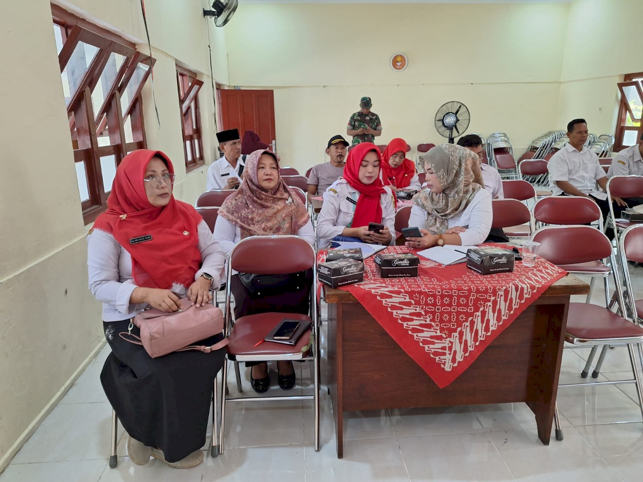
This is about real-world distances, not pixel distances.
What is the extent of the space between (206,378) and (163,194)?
2.55 feet

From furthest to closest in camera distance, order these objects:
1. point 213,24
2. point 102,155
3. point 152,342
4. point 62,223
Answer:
1. point 213,24
2. point 102,155
3. point 62,223
4. point 152,342

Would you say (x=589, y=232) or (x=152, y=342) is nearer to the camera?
(x=152, y=342)

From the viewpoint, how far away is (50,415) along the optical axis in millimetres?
2086

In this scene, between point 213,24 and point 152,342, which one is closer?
point 152,342

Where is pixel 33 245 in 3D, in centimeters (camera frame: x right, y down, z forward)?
(-136, 2, 203)

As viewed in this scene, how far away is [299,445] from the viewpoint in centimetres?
191

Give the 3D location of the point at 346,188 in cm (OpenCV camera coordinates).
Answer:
(16, -34, 277)

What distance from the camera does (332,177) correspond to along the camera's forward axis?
4.19m

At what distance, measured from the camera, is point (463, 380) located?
73.5 inches

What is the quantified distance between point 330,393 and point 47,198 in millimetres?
1722

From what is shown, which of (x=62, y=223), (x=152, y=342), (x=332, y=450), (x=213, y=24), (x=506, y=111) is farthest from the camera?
(x=506, y=111)

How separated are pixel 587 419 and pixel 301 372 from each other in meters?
1.45

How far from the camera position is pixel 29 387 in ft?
6.39

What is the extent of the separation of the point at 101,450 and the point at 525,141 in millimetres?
9142

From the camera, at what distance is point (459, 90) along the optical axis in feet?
27.7

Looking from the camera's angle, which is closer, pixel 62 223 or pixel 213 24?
pixel 62 223

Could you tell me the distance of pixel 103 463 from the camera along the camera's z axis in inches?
71.1

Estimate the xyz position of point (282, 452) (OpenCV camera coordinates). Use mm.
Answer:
(-171, 921, 1865)

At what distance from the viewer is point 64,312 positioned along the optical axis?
88.0 inches

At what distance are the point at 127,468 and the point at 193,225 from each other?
3.47 ft

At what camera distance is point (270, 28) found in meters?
7.91

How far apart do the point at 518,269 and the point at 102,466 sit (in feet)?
6.37
